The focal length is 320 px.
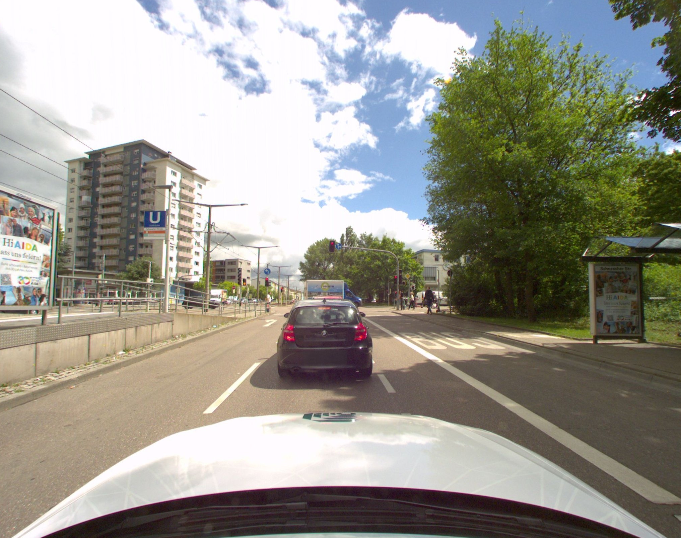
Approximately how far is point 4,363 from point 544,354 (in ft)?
35.4

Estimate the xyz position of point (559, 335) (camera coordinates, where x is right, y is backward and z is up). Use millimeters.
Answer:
(6964, -10618, -2116)

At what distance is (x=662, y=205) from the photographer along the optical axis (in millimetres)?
24073

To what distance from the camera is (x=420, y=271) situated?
57.7 m

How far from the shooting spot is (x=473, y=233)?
1459 cm

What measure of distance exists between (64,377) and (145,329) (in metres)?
3.26

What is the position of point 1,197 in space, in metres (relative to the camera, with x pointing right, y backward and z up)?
(-5.19, -4.79, 1.08)

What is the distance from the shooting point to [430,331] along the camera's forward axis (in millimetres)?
12868

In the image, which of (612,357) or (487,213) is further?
(487,213)

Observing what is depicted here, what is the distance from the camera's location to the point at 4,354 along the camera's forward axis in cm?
462

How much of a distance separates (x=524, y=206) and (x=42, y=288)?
17.1 m

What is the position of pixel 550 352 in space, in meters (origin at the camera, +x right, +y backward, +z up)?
(5.11, -8.07, -2.01)

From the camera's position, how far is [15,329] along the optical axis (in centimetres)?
484

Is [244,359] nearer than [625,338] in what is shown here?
Yes

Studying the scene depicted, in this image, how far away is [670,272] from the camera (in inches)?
602

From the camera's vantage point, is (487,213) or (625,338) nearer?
(625,338)

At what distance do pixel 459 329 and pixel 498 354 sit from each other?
18.8 ft

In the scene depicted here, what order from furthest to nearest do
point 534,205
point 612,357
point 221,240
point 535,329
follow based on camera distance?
point 221,240 → point 534,205 → point 535,329 → point 612,357

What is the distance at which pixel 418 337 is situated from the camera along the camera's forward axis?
11015 mm

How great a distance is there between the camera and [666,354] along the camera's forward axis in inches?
287

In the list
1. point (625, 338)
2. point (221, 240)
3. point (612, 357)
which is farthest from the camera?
point (221, 240)

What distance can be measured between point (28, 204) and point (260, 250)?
48450 mm

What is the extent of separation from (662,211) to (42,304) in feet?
115
